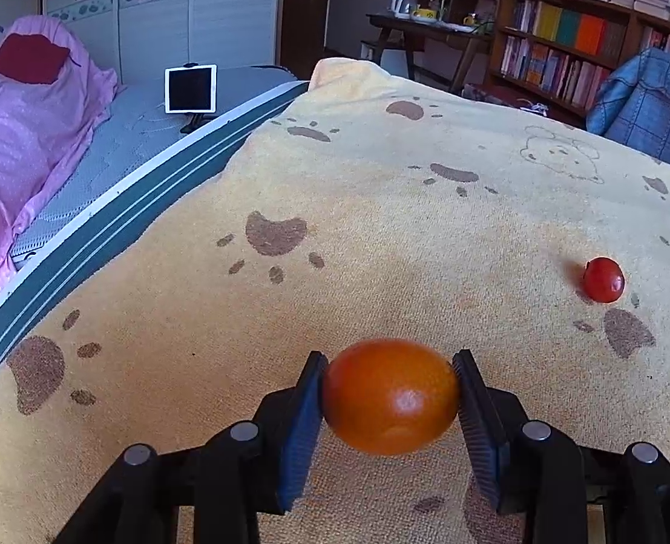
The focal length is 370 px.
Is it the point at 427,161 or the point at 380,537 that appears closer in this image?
the point at 380,537

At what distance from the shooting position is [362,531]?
4.59 inches

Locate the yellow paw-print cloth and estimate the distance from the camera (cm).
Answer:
[394, 205], 25.7 cm

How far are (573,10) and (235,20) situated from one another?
111.58 inches

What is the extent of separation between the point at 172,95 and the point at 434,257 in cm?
132.5

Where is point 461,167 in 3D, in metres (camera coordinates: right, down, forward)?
(0.111, -0.093, 0.309)

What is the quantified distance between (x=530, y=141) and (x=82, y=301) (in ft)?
1.43

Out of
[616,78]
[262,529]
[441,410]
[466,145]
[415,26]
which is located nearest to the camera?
[441,410]

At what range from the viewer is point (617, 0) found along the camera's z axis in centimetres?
83.4

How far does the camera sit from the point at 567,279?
0.21 metres

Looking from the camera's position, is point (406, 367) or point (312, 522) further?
point (312, 522)

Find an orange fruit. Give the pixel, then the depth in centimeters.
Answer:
[391, 396], 9.4 centimeters

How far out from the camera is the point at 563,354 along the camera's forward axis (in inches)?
6.78

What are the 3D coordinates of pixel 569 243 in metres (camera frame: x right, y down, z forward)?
(0.172, -0.021, 0.235)

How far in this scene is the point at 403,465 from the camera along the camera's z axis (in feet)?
0.45

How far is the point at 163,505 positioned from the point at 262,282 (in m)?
0.15

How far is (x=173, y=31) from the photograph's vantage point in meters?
2.68

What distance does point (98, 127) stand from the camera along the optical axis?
134.3cm

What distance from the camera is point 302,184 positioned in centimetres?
27.5
